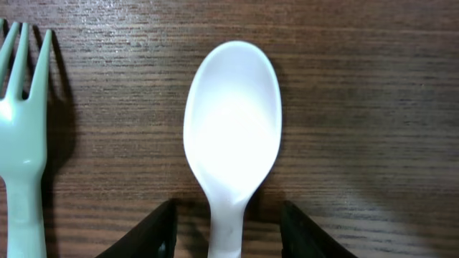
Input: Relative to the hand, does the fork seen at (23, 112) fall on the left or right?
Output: left
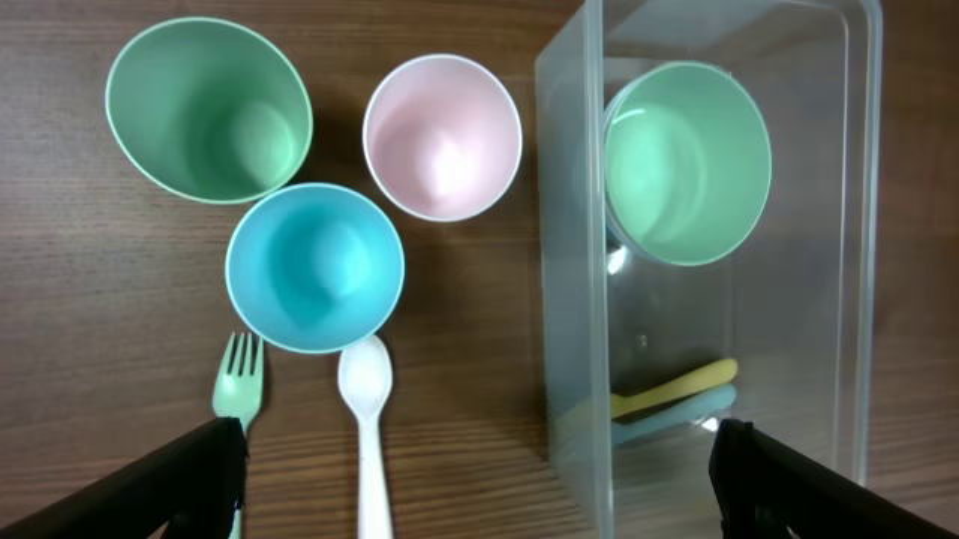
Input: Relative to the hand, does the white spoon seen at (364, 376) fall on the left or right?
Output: left
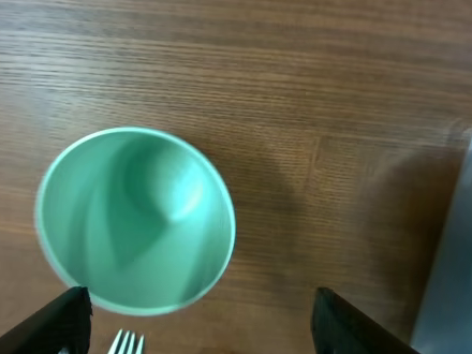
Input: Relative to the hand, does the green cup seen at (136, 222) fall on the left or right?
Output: left
